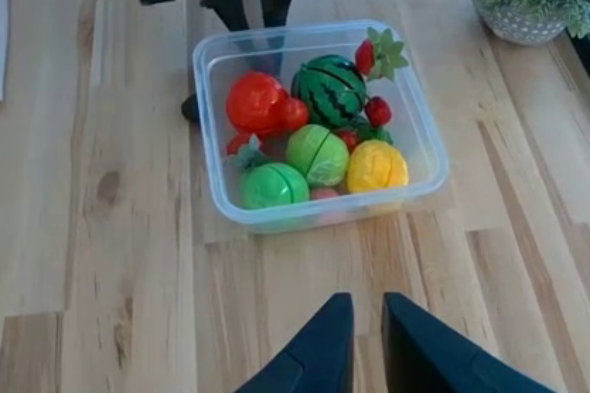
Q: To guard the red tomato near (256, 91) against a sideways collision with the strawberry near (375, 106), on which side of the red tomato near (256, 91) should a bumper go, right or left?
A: right
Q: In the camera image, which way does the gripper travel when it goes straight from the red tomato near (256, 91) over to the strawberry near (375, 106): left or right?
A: right
